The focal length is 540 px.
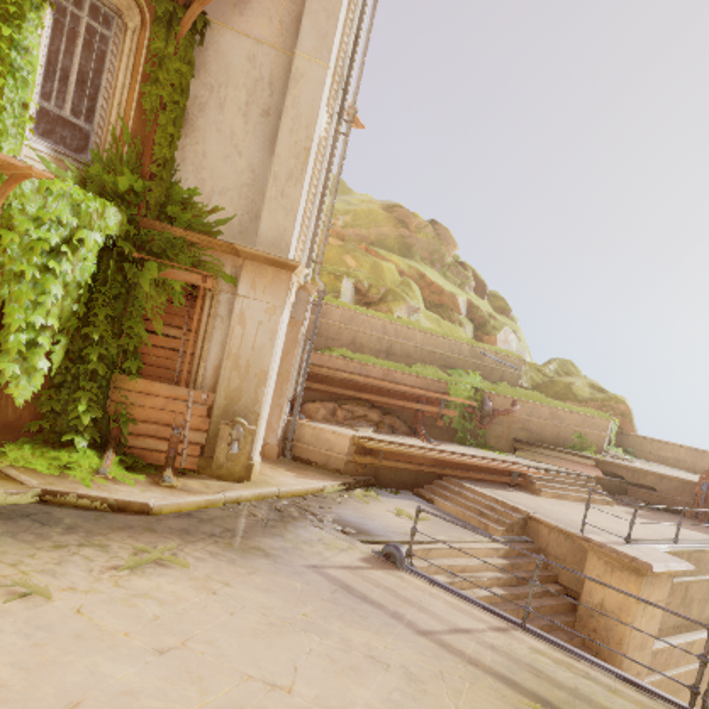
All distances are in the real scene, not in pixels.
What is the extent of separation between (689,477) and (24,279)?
20.5 metres

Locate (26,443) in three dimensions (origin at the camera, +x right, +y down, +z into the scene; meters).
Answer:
(-5.54, 1.56, 9.43)

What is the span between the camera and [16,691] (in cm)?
395

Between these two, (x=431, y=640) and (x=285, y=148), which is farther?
(x=285, y=148)

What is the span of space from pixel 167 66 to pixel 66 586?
29.3 ft

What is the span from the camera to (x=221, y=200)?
36.2 ft

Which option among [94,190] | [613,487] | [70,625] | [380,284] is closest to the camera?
[70,625]

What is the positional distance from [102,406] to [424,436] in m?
9.29

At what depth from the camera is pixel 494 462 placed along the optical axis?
15045 millimetres

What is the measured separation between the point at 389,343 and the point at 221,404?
331 inches

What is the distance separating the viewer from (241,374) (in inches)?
432

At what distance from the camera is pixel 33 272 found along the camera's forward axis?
8.95m

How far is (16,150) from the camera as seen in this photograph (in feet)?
28.7

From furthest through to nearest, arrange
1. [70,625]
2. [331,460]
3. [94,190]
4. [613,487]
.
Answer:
1. [613,487]
2. [331,460]
3. [94,190]
4. [70,625]

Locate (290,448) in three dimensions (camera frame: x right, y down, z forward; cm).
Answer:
(-163, 253, 1417)

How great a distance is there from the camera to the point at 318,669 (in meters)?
4.97

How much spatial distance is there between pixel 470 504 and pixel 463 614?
19.9ft

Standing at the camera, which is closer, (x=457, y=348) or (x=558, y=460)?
(x=558, y=460)

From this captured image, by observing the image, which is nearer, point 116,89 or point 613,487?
point 116,89

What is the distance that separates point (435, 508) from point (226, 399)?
5.81 m

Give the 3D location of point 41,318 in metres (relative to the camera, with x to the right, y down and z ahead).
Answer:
(-4.97, -0.53, 9.09)

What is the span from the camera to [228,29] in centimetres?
1099

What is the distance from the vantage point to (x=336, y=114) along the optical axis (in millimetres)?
13882
